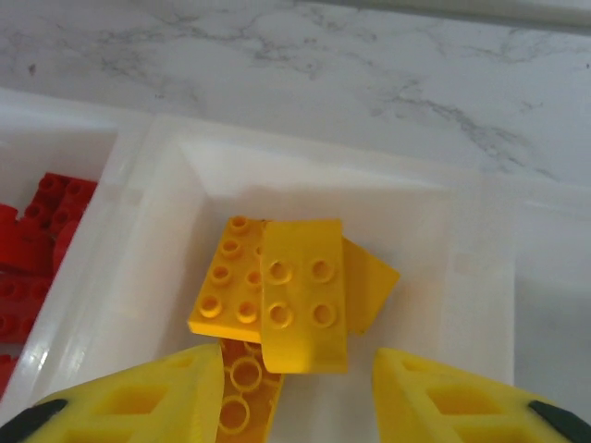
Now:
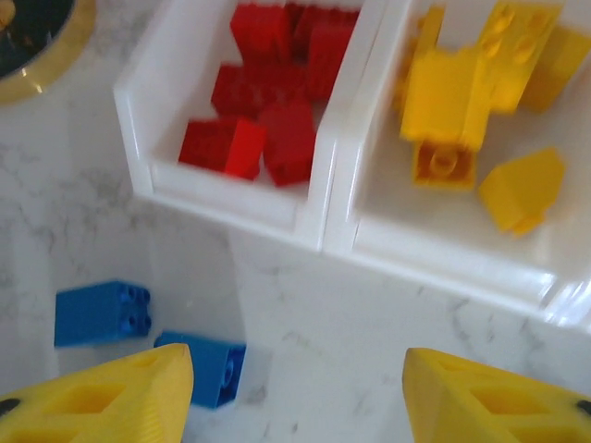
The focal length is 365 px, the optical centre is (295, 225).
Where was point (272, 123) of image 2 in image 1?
out of view
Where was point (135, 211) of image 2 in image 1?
out of view
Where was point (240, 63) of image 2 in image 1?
out of view
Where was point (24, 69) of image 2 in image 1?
out of view
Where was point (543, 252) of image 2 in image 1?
out of view
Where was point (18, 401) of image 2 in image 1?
on the gripper
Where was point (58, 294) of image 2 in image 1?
out of view
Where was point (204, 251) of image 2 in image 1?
out of view
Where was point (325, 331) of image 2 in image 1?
out of view
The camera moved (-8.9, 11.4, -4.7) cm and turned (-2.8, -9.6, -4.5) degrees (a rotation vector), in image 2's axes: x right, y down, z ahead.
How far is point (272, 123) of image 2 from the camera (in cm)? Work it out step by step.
Same point in image 1: out of view, so can't triangulate
Depth by eye ≈ 21.1 cm
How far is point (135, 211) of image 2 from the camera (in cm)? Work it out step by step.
Same point in image 1: out of view, so can't triangulate
Depth by eye ≈ 25.2 cm
